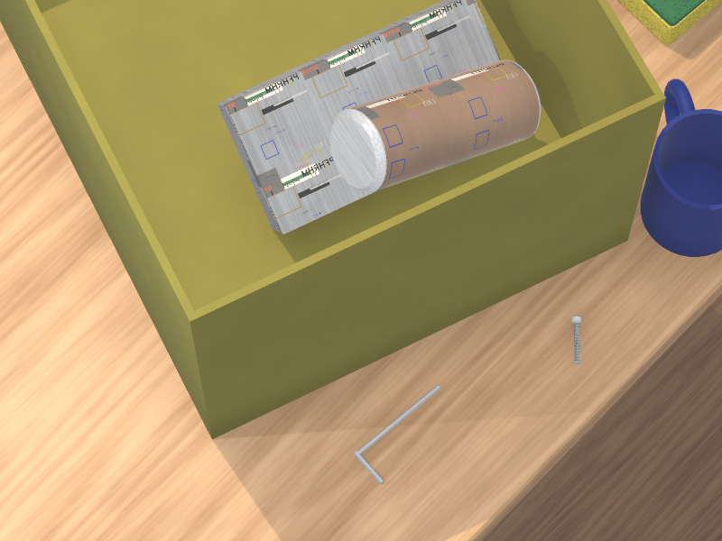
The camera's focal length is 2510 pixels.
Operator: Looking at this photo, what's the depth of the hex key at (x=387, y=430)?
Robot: Roughly 1.58 m.
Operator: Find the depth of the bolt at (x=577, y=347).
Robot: Roughly 1.60 m.
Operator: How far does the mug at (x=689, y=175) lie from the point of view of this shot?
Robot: Roughly 1.65 m.
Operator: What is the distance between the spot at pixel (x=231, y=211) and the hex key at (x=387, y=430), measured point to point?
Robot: Roughly 0.18 m.
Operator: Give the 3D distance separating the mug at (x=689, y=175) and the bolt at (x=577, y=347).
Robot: Roughly 0.14 m.
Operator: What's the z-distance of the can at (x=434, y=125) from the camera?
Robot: Roughly 1.53 m.
